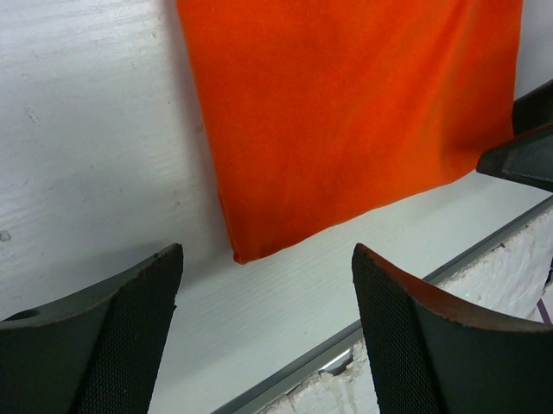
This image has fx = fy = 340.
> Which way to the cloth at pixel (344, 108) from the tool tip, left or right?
Right.
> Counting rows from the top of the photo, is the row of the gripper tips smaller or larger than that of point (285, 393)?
Smaller.
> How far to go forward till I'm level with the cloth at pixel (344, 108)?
0.066 meters.
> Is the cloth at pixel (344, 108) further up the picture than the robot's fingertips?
Yes.
